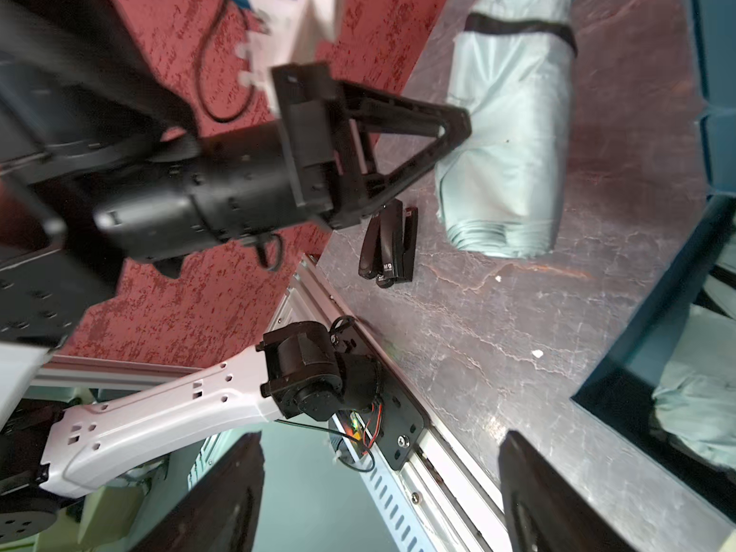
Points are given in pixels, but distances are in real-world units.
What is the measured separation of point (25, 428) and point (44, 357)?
0.177 metres

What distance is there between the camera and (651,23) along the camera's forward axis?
0.288 m

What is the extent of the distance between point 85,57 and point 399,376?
369 millimetres

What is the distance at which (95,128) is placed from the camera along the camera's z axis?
0.138 metres

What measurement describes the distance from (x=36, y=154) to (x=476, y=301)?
34.3cm

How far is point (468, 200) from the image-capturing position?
0.202 metres

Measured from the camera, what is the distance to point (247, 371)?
0.319 m

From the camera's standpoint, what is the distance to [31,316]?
16.4cm

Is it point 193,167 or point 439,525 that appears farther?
point 439,525

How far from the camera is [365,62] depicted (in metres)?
0.557

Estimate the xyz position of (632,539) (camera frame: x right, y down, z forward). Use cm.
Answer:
(18.2, 16.8, 21.9)

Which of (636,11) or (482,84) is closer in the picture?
(482,84)

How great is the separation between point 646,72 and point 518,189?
0.230 m

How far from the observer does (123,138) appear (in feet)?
0.473

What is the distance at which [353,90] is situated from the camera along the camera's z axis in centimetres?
16.8

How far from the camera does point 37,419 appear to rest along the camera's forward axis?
0.297m

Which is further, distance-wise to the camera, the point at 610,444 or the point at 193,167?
the point at 610,444

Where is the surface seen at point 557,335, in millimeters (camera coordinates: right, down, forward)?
(169, 49, 283)

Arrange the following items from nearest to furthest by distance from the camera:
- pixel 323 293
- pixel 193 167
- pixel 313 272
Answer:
1. pixel 193 167
2. pixel 323 293
3. pixel 313 272

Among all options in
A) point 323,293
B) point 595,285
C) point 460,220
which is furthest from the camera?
point 323,293

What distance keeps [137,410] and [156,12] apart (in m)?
0.440

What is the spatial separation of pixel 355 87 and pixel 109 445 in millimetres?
338

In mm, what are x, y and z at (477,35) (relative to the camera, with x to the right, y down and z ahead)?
(62, -126, 177)
